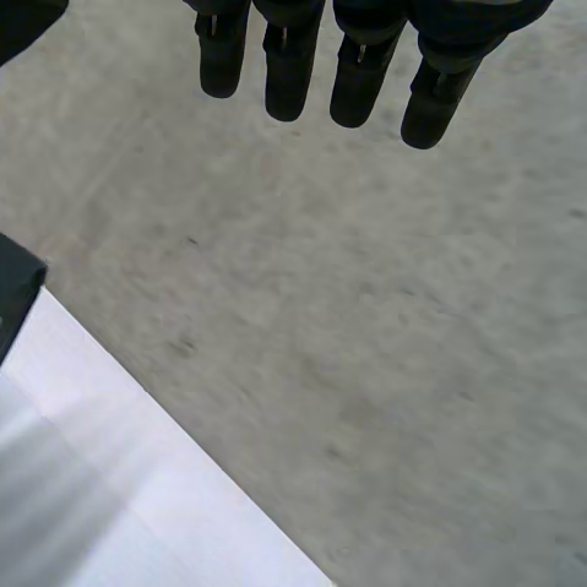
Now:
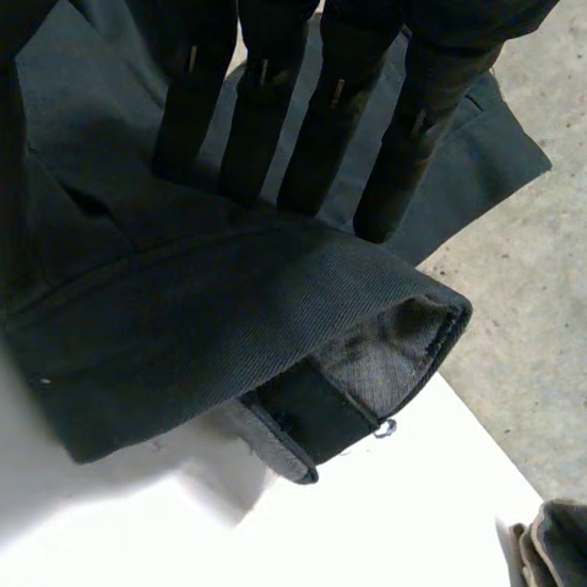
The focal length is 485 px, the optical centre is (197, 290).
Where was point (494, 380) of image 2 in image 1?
[251, 446]
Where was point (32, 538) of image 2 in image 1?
out of view
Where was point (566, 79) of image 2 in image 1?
[262, 146]
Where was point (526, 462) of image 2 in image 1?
[291, 522]
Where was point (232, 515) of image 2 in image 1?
out of view
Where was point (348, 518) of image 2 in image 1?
out of view
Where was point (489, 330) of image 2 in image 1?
[239, 396]
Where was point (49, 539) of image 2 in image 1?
out of view
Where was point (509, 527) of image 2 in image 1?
out of view
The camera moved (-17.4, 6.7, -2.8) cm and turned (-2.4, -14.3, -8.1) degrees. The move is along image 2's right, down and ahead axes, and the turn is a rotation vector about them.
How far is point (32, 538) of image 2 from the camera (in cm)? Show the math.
In image 1: out of view, so can't triangulate
Estimated depth ≈ 10.8 cm
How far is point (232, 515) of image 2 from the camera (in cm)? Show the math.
In image 1: out of view, so can't triangulate
Estimated depth ≈ 15.4 cm
